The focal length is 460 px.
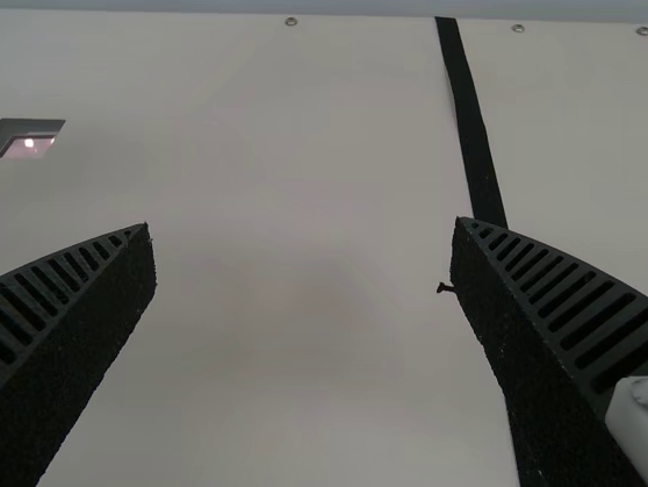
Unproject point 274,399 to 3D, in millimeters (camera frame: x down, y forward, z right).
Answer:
(89, 263, -28)

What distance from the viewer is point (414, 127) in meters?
0.400

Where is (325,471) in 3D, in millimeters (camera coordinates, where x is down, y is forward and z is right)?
(120, 240, 1)

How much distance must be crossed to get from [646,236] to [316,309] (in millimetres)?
249

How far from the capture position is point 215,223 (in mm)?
338

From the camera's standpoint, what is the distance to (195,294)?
0.995 ft

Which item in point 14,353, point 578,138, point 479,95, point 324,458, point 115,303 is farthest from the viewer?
point 479,95

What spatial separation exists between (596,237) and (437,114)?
16.9cm

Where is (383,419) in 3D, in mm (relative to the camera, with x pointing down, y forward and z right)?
(98, 256, 33)

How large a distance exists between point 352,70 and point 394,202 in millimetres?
176

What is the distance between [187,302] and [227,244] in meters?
0.051

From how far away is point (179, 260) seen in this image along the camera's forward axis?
319 millimetres

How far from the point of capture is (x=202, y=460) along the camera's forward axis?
24.4cm

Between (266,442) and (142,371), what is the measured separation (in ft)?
0.285

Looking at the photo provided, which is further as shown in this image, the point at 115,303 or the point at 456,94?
the point at 456,94

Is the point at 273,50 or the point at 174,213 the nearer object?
the point at 174,213

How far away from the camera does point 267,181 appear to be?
0.362 m

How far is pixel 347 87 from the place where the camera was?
17.06 inches

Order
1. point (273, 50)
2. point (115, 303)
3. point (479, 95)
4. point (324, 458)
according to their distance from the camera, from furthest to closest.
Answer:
point (273, 50) > point (479, 95) > point (324, 458) > point (115, 303)

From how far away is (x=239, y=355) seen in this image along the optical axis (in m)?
0.278

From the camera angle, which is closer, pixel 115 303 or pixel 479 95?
pixel 115 303

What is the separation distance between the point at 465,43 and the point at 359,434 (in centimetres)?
41.1

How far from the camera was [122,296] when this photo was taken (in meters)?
0.107
